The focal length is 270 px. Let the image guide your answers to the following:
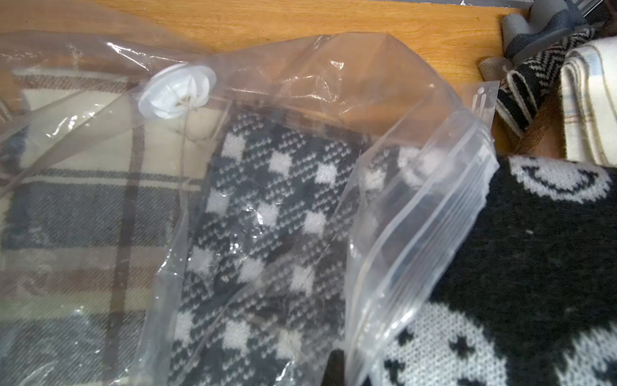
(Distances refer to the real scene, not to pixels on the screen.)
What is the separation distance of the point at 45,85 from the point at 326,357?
0.334 metres

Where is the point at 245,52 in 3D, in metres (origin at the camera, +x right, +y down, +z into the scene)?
(-0.070, -0.151, 0.327)

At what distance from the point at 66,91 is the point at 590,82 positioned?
1.655ft

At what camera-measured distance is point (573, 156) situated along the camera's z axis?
25.3 centimetres

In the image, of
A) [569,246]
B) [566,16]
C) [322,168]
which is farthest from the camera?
[566,16]

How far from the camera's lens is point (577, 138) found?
0.252 m

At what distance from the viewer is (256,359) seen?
16.2 centimetres

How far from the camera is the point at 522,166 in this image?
0.436ft

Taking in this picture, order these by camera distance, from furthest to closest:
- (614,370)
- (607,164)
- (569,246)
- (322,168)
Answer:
(607,164), (322,168), (569,246), (614,370)

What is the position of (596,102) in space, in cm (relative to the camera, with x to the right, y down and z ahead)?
(28.6, -8.5, 24.1)

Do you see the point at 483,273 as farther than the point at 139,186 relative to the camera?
No

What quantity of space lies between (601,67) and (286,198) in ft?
1.104

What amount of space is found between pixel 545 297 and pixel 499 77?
1.243 ft

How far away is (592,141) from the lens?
24.2cm

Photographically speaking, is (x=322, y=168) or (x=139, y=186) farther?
(x=139, y=186)

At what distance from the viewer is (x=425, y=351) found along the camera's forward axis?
0.301 ft

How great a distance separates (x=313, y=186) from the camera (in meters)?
0.186

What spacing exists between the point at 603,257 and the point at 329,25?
0.371 metres

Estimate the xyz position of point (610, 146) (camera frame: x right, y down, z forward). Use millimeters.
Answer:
(297, -43, 235)

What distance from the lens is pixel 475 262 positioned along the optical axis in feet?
0.351

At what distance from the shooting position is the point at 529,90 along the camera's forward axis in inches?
11.89

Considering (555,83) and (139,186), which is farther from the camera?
(555,83)

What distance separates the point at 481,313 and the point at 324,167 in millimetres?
124
